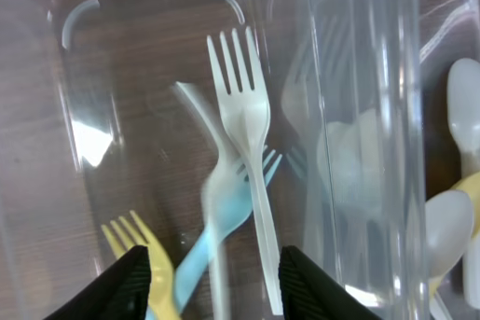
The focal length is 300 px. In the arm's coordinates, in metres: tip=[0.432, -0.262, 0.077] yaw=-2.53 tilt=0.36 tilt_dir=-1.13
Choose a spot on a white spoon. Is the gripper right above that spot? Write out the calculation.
White spoon: at (474, 101)
Where the gripper would land: (206, 196)
Offset right in the image ≈ 0.156 m
Offset up in the image ≈ 0.057 m
Image right, in the arm's axes = (cos(yaw), sin(yaw)) = (cos(-2.53), sin(-2.53)) = (-0.819, -0.574)
Image up, in the arm's axes = (-sin(yaw), cos(yaw)) = (0.574, -0.819)
Move = offset right × image right + offset up × image up = 0.156 × (-0.819, -0.574) + 0.057 × (0.574, -0.819) = (-0.095, -0.136) m
Goal = tip + move = (0.432, -0.262) + (-0.095, -0.136) = (0.337, -0.398) m
Distance to move = √((-0.095)² + (-0.136)²) = 0.166 m
Lined up (within 0.02 m)? 0.166 ≥ 0.02, so no
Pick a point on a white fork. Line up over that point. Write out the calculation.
White fork: at (245, 110)
Where the gripper would land: (206, 196)
Offset right in the image ≈ 0.021 m
Offset up in the image ≈ 0.050 m
Image right, in the arm's axes = (cos(yaw), sin(yaw)) = (cos(-2.53), sin(-2.53)) = (-0.819, -0.574)
Image up, in the arm's axes = (-sin(yaw), cos(yaw)) = (0.574, -0.819)
Move = offset right × image right + offset up × image up = 0.021 × (-0.819, -0.574) + 0.050 × (0.574, -0.819) = (0.012, -0.053) m
Goal = tip + move = (0.432, -0.262) + (0.012, -0.053) = (0.444, -0.315) m
Distance to move = √(0.012² + (-0.053)²) = 0.054 m
Lined up before the move (within 0.02 m)? 0.054 ≥ 0.02, so no
